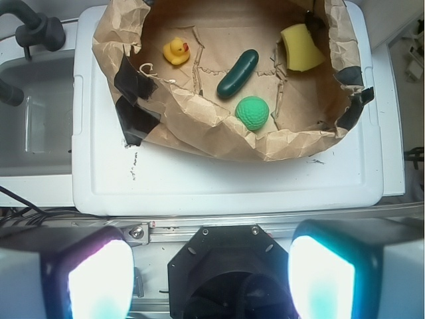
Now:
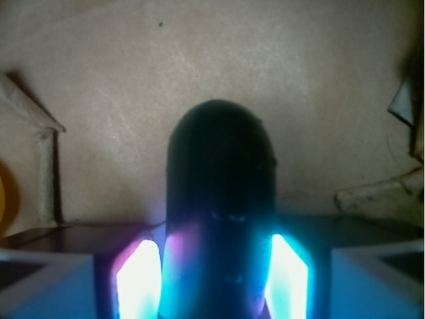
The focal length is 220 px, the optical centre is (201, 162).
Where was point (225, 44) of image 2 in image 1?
[237, 39]
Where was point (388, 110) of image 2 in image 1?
[270, 58]
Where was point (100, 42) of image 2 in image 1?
[211, 32]
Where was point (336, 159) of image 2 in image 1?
[257, 66]
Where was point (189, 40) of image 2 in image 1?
[230, 36]
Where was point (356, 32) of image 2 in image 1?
[265, 41]
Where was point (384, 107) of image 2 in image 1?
[269, 57]
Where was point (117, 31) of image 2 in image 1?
[215, 31]
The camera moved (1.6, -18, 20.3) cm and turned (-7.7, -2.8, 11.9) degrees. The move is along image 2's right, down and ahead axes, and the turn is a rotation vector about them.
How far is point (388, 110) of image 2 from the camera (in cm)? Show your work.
In image 1: (270, 58)
Lens distortion: too large to triangulate
Depth ≈ 6.0 cm
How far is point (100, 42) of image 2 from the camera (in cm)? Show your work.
In image 1: (211, 32)
Lens distortion: too large to triangulate
Depth ≈ 6.3 cm
